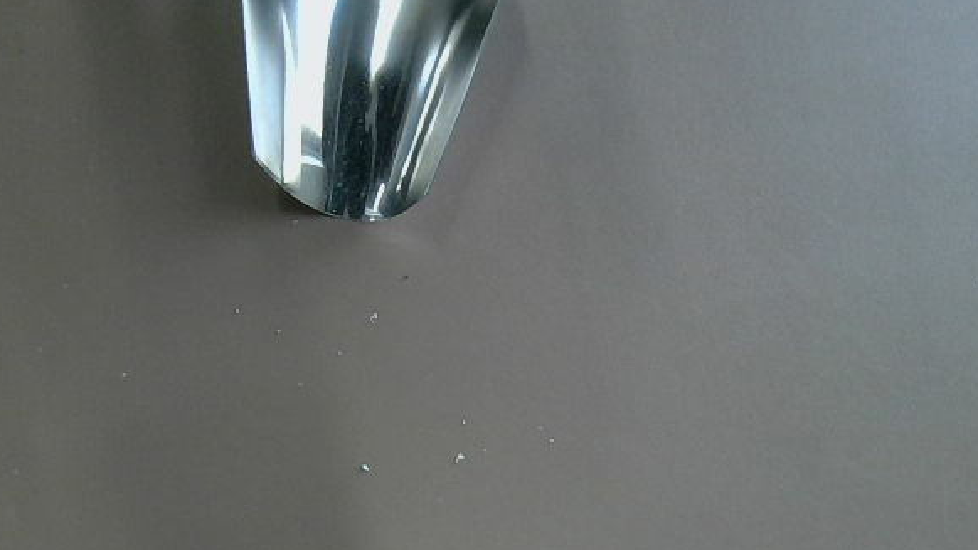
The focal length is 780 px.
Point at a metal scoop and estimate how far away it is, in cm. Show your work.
Pixel: (361, 51)
Edge pixels: (249, 93), (465, 93)
Span in the image = 465 - 249 = 216 px
Actual span ≈ 8.2 cm
Distance from the camera = focal length · actual span / span in the image = 780 · 8.2 / 216 = 29.6 cm
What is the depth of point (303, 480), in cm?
32.5
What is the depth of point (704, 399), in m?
0.32
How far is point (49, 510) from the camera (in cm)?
32.6
